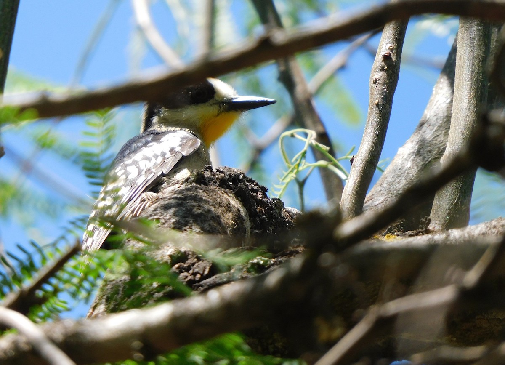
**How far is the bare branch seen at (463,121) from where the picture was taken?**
About 58.6 centimetres

